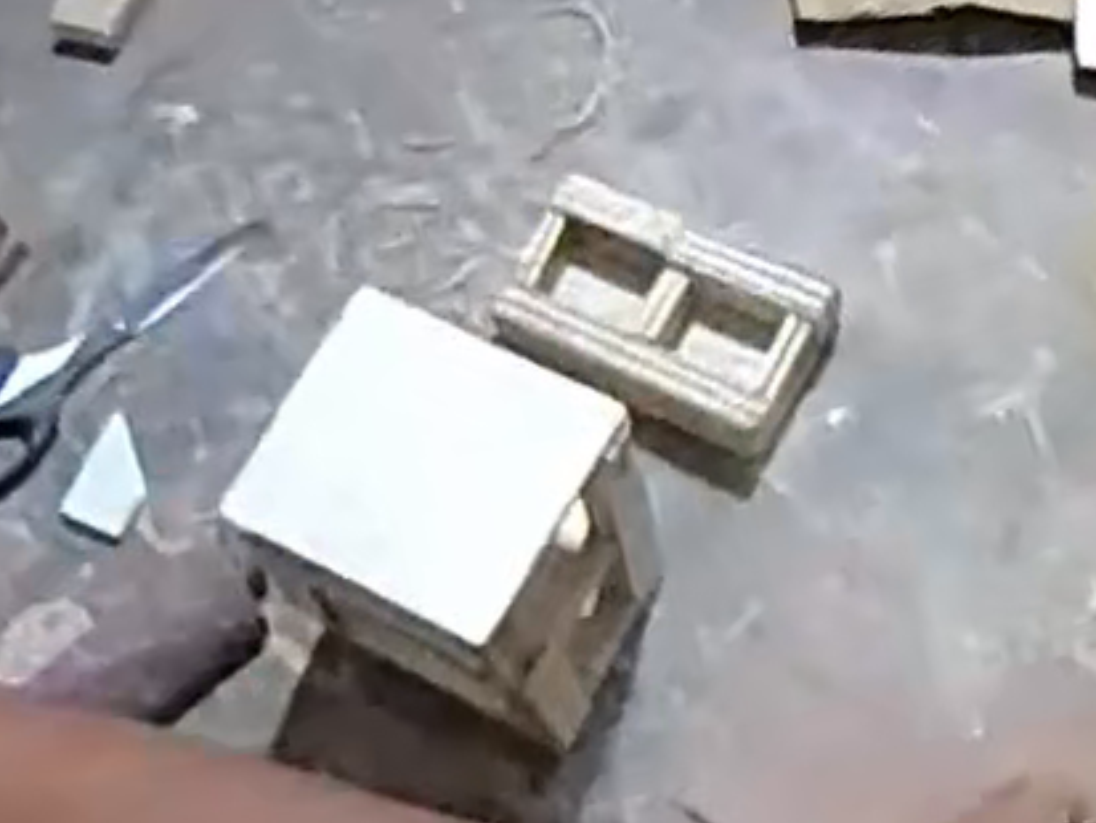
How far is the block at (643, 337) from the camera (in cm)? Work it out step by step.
Endpoints: (518, 253), (809, 387)
Real size ≈ 11.8 cm
Apparent size = √((809 - 518)² + (387 - 253)²) = 320 px
Focal length ≈ 1970 px
Distance = focal length · real size / apparent size = 1970 · 11.8 / 320 = 72.6 cm
